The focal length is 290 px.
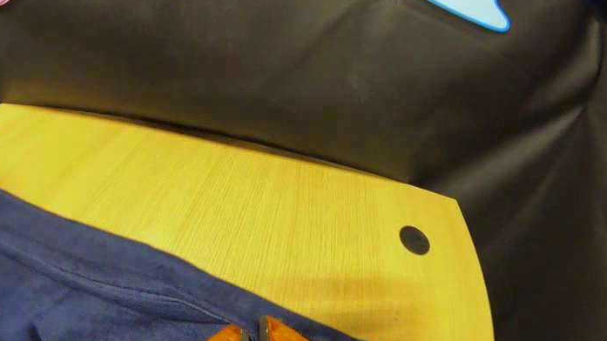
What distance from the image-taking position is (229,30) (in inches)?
10.47

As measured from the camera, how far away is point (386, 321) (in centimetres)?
23.2

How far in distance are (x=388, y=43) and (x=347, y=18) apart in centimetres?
5.4

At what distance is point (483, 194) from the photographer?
16.70 inches

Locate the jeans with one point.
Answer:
(62, 292)

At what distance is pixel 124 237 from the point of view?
0.679 feet

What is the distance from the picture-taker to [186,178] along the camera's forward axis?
0.309 meters

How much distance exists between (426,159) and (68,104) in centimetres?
57.1

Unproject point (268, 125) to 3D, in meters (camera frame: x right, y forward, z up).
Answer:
(-0.044, 0.360, 0.067)

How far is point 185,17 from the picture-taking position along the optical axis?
9.81 inches

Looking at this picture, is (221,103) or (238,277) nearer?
(238,277)

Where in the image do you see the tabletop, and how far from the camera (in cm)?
(237, 205), 29.8 cm

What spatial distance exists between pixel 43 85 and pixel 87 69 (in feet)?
0.382

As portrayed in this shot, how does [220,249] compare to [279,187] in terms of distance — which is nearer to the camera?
[220,249]

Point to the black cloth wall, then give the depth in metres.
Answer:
[253, 65], 0.299 metres

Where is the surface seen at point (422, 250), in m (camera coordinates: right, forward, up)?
(0.162, 0.332, -0.112)

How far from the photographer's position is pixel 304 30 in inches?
10.58

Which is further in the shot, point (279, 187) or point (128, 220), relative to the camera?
point (279, 187)

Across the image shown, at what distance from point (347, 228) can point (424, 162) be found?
175 millimetres

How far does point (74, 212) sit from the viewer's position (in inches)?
8.57
